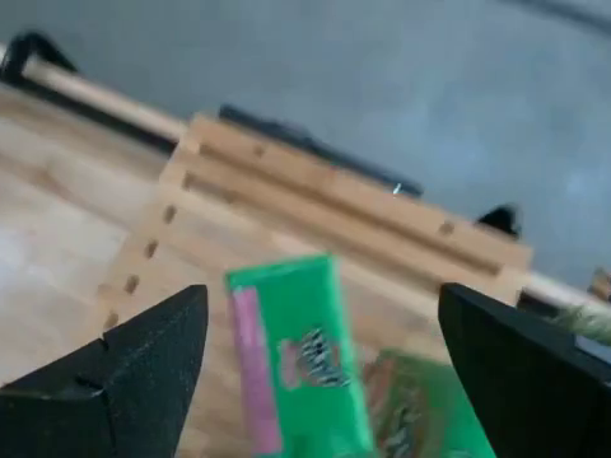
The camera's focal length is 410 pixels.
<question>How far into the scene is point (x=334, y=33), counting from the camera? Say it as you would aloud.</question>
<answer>One thousand five hundred twenty-two millimetres.</answer>
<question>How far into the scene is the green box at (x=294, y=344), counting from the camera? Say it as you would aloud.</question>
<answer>One hundred forty-three millimetres.</answer>
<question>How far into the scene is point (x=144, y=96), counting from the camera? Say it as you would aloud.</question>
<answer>One thousand four hundred fifty-seven millimetres.</answer>
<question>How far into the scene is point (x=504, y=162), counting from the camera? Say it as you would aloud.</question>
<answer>One thousand three hundred ninety-one millimetres.</answer>
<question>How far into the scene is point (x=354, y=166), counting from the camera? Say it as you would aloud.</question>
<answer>Eight hundred fifty-two millimetres.</answer>
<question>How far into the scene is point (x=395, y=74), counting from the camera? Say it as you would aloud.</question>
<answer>One thousand four hundred seventy-six millimetres.</answer>
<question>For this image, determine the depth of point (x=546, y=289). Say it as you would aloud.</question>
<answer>Four hundred twenty-two millimetres.</answer>
